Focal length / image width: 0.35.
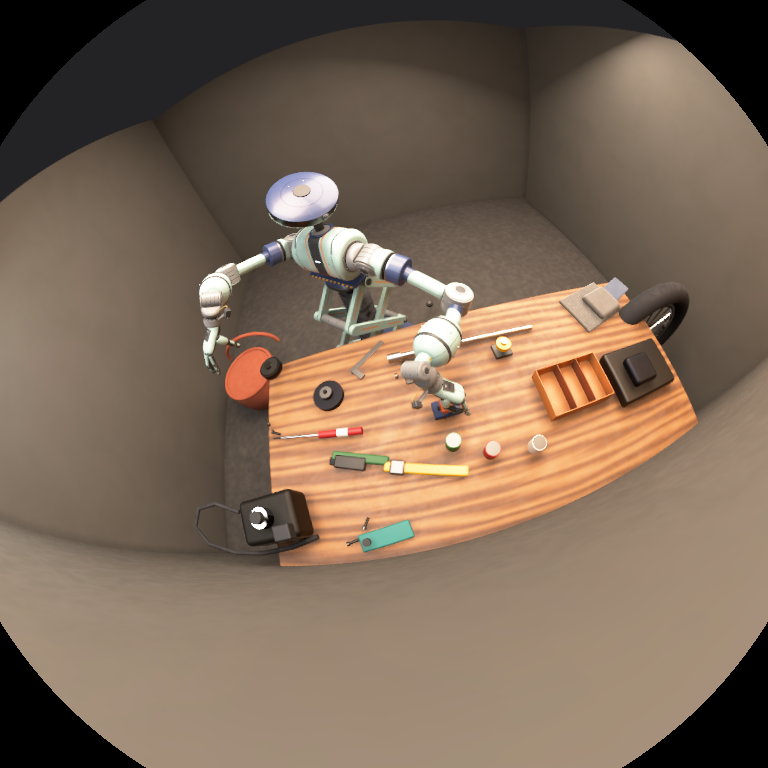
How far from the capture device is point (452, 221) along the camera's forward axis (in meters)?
2.674

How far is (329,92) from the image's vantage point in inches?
57.90

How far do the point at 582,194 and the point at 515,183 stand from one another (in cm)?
119.5

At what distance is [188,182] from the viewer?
1.747m

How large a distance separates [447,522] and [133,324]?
2034mm

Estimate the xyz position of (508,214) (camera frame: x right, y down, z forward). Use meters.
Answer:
(1.499, -2.040, 2.599)

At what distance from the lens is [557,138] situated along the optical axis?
1.533 meters

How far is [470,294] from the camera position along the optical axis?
0.792 metres

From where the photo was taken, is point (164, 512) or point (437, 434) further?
point (164, 512)

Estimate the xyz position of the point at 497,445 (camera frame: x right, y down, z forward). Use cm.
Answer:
(34.1, 18.5, 75.7)

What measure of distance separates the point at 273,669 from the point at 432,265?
8.748 ft

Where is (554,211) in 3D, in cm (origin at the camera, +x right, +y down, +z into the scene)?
(195.9, -198.2, 225.4)

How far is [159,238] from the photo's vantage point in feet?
4.720

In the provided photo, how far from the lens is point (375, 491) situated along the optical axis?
32.47 inches

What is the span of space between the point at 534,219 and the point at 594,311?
8.000ft

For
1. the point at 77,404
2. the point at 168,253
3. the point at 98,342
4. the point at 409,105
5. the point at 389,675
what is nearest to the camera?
the point at 389,675

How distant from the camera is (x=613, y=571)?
0.132 metres

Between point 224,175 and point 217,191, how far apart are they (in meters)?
0.213

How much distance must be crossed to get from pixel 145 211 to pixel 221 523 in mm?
2507

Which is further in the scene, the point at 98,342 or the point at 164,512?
the point at 164,512

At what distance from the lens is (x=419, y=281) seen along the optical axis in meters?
0.851

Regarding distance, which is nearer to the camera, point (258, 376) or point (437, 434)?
point (437, 434)

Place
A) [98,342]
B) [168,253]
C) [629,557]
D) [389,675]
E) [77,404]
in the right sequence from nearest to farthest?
[389,675] < [629,557] < [77,404] < [98,342] < [168,253]
